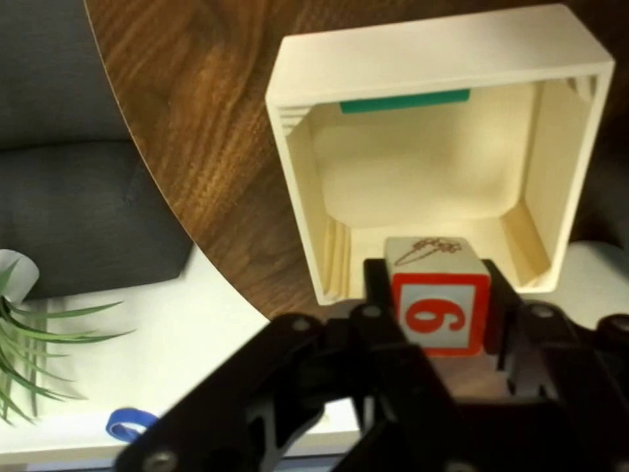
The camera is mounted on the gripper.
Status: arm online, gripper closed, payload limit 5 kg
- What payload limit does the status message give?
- 5 kg
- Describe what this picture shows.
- A black gripper holds a red and white block with a number on it beside an open, cream-coloured box on a dark wooden table, with a plant off to the left.
- which one closer to camera, the numbered block at pixel [438, 312] or the table at pixel [211, 143]? Reply in plain English.
- the numbered block
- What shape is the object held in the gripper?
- A cube
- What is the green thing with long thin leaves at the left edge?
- A plant
